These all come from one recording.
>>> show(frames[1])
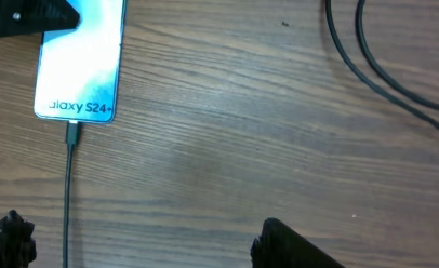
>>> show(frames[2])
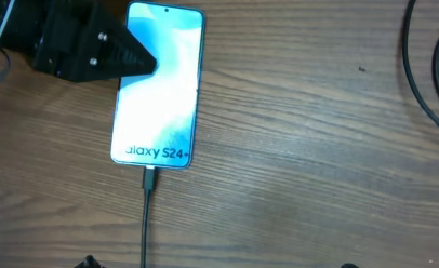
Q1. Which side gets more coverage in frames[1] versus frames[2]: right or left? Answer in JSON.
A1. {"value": "right"}

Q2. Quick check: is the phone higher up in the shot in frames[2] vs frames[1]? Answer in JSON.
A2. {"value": "no"}

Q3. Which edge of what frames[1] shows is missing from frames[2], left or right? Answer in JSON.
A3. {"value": "right"}

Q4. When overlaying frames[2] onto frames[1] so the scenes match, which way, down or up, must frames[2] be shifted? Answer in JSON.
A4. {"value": "up"}

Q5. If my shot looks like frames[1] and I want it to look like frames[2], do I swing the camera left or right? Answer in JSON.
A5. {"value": "left"}

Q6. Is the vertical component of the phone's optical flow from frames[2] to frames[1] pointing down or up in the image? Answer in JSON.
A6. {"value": "up"}

